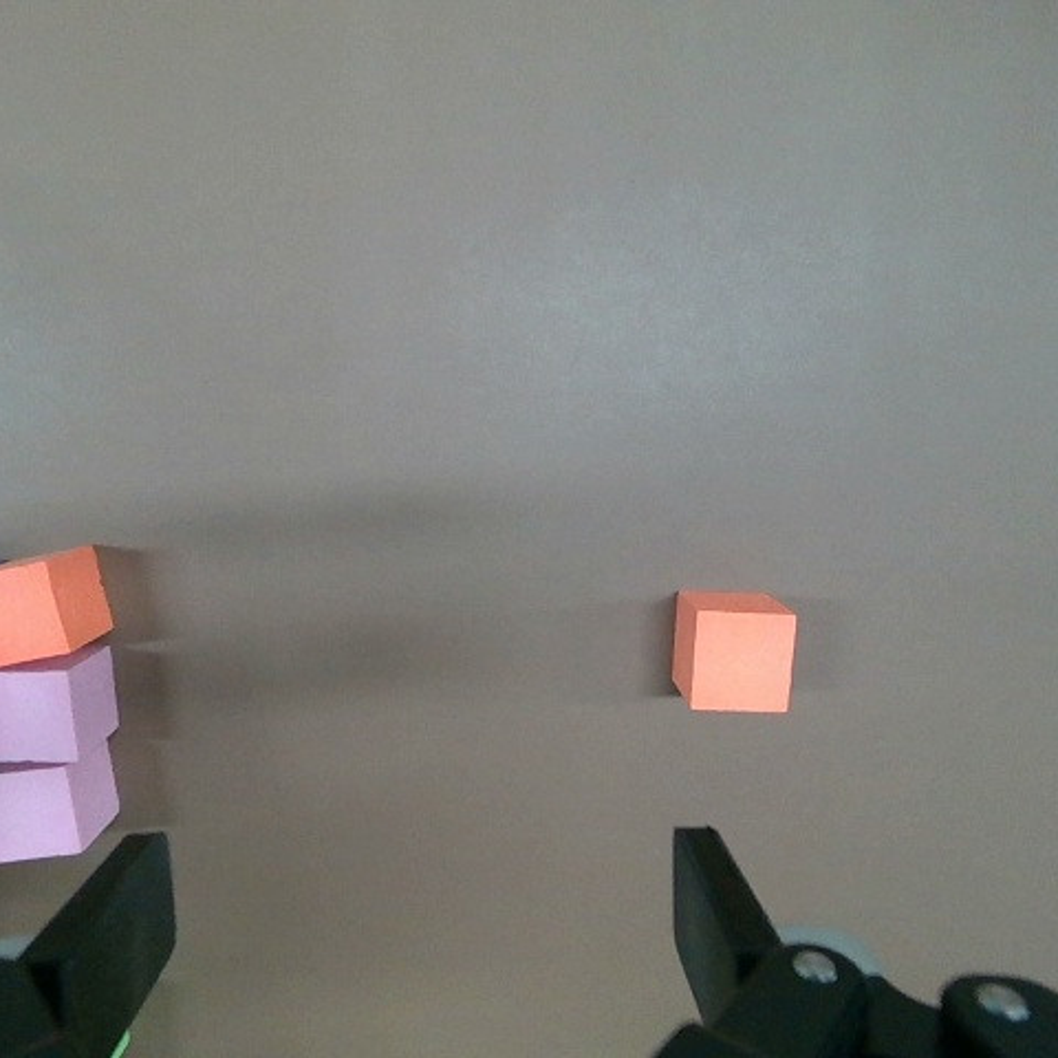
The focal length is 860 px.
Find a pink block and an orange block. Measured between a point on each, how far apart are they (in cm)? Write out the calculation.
Pink block: at (38, 814), depth ≈ 53.8 cm
Orange block: at (732, 649), depth ≈ 50.9 cm
Difference in the image plane ≈ 44.5 cm
Depth difference = 53.8 − 50.9 = 2.9 cm
Total distance = √(difference in the image plane² + depth difference²) = √(44.5² + 2.9²) = 44.6 cm
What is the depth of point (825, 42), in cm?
51.1
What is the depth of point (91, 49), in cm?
52.5
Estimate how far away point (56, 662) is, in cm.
53.6
